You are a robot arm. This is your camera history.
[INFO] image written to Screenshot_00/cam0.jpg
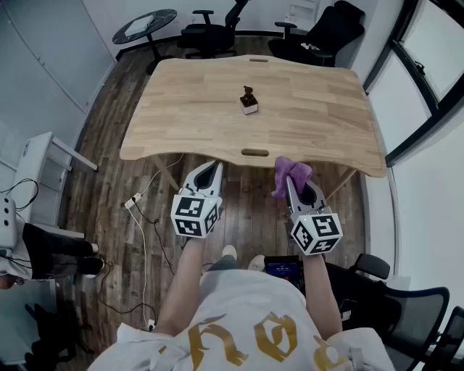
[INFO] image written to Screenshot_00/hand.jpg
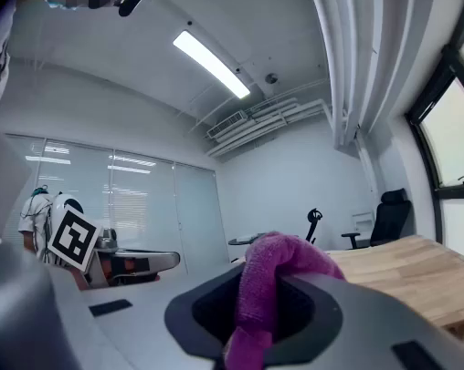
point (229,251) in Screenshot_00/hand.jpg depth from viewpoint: 10.1 feet
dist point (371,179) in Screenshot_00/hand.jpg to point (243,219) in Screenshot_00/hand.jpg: 8.2 feet
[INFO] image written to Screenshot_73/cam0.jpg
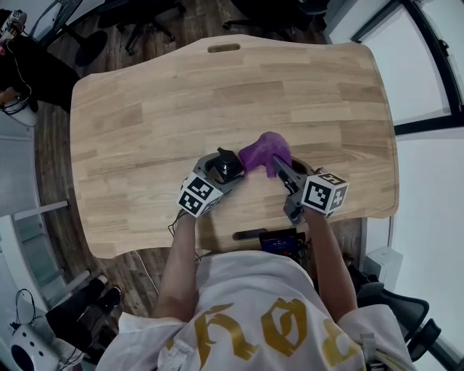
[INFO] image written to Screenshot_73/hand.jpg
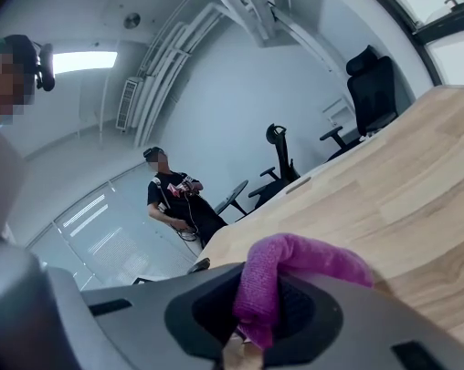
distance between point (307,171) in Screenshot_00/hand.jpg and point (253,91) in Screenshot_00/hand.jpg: 6.0 feet
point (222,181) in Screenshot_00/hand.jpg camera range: 11.6 feet
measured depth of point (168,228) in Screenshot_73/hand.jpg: 7.5 feet
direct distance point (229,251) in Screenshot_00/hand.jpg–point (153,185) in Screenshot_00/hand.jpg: 7.1 feet
